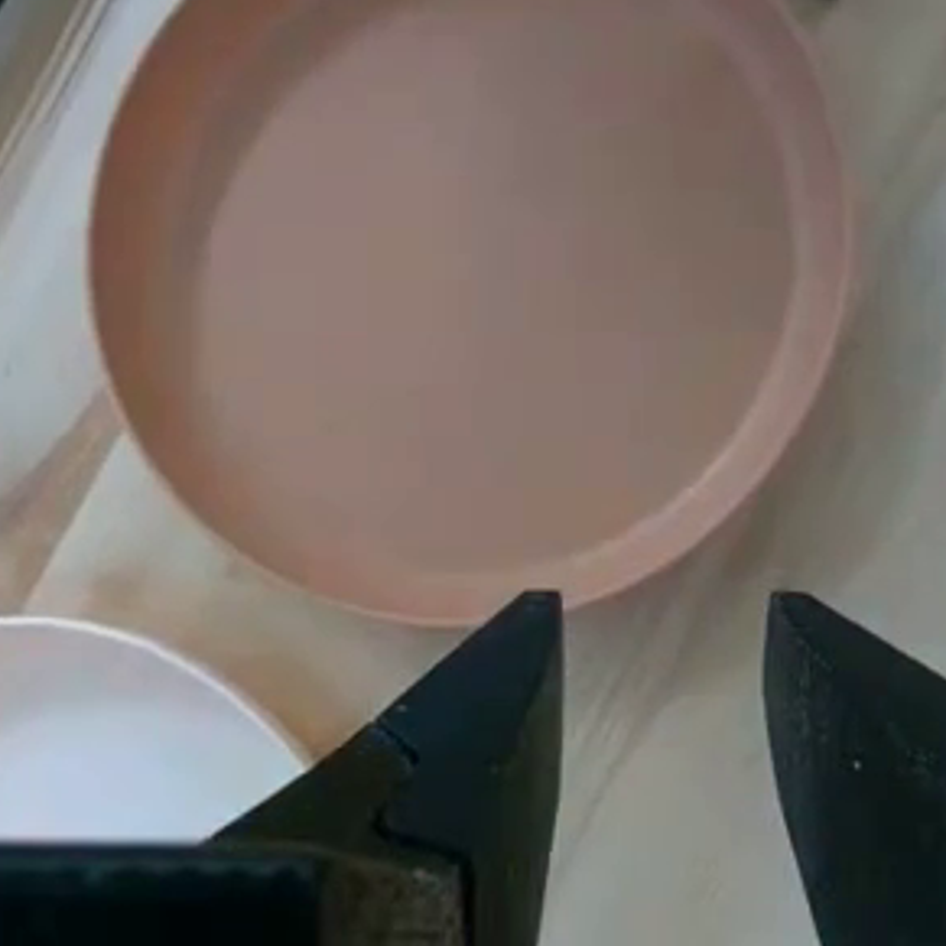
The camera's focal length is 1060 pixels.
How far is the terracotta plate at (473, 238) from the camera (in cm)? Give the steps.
True size: about 18.8 cm
Opposite edges: (91, 308), (839, 170)
Size in pixels = sqrt((839 - 91)^2 + (308 - 170)^2) = 761 px
Depth = focal length * true size / size in pixels = 1060 * 18.8 / 761 = 26.2 cm
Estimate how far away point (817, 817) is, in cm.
8.8
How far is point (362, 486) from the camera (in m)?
0.27
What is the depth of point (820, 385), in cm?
24.8
